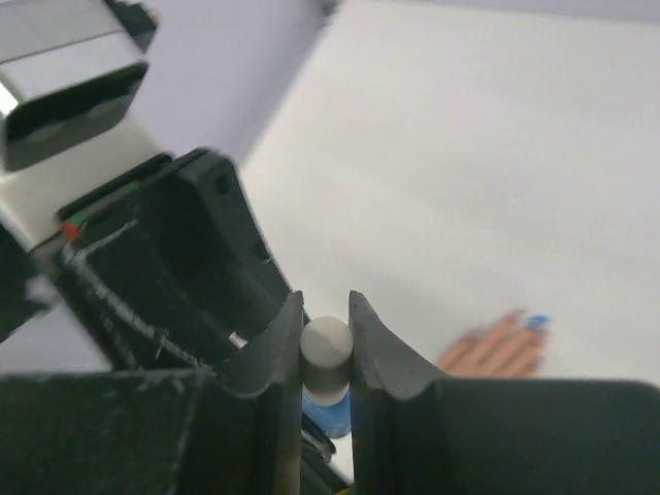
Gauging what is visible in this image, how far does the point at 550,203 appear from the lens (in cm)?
49.9

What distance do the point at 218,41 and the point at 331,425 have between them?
76.1cm

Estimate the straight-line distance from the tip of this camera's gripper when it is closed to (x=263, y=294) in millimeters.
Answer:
36

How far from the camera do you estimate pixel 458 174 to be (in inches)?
22.51

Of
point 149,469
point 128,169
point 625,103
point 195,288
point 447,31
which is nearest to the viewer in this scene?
point 149,469

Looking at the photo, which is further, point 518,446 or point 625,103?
point 625,103

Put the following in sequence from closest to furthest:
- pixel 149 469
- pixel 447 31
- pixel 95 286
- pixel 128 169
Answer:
pixel 149 469 < pixel 95 286 < pixel 128 169 < pixel 447 31

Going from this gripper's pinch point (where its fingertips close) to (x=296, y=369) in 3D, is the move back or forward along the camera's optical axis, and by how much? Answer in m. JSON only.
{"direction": "back", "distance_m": 0.058}

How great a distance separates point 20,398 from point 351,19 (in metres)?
0.88

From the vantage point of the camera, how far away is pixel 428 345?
1.717ft

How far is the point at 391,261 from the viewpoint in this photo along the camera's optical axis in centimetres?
58.5

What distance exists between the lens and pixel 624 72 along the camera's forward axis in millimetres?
499

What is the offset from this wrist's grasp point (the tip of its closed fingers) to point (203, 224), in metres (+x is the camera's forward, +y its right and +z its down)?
(0.017, -0.052, -0.029)

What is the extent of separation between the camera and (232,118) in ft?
2.71

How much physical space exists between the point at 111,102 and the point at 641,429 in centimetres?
15.5

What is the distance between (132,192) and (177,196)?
0.062 ft

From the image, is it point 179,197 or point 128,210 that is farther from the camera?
point 179,197

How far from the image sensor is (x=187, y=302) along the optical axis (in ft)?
0.49

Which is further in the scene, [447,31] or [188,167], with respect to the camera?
[447,31]

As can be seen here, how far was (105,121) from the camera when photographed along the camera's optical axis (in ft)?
0.47

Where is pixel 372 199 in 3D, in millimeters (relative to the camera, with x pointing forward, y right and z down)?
(633, 65, -83)

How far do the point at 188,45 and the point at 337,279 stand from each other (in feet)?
1.60

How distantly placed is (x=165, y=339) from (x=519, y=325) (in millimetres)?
434

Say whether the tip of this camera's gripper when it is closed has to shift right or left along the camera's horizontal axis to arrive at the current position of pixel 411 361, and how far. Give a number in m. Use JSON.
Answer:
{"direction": "right", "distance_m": 0.018}

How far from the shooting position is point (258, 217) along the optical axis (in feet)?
2.47

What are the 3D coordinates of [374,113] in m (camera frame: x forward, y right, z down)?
(0.680, 0.074, -0.235)

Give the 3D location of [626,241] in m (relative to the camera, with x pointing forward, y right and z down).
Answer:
(0.447, 0.331, -0.012)
